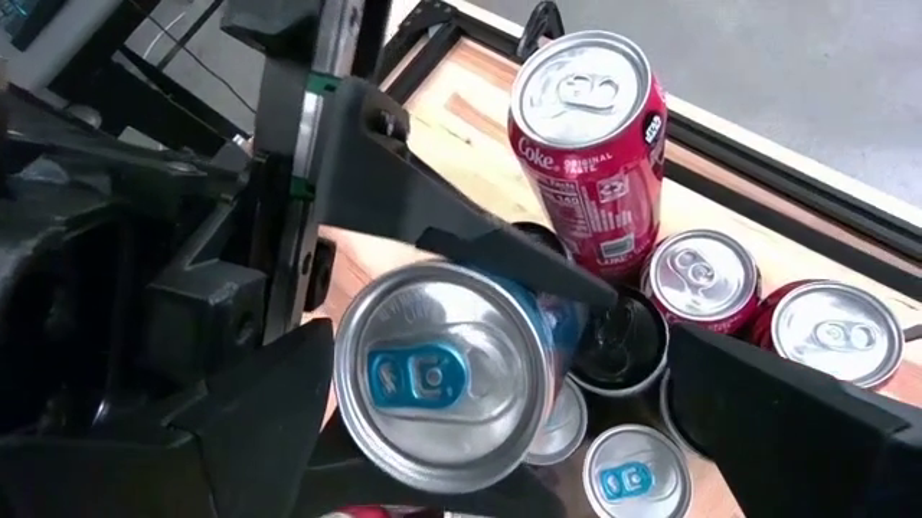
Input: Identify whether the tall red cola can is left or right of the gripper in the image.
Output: right
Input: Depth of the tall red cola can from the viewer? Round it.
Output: 16cm
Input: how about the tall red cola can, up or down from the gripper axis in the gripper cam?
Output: up
